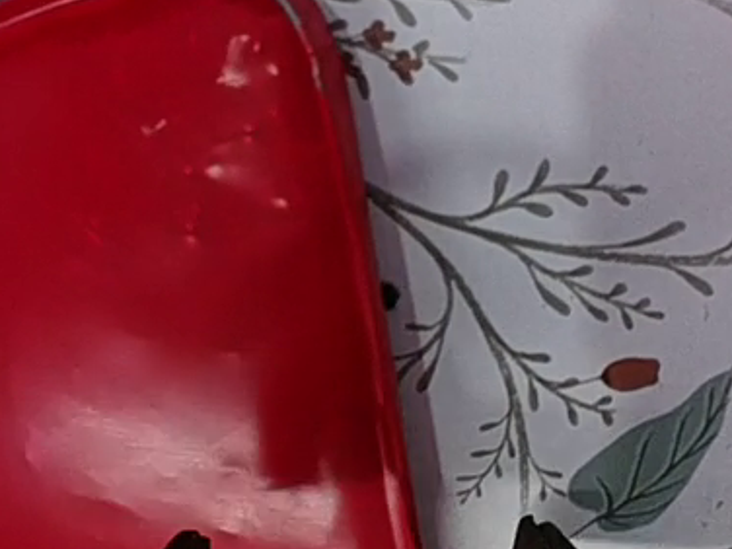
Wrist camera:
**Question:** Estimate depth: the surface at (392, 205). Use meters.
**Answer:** 0.094

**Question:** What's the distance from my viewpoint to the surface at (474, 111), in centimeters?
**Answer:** 8.7

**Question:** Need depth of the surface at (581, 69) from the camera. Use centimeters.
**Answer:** 8.1

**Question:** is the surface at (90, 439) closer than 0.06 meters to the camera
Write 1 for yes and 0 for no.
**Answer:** 0

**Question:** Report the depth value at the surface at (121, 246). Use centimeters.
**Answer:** 10.6

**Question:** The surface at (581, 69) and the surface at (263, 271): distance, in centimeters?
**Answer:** 5.4

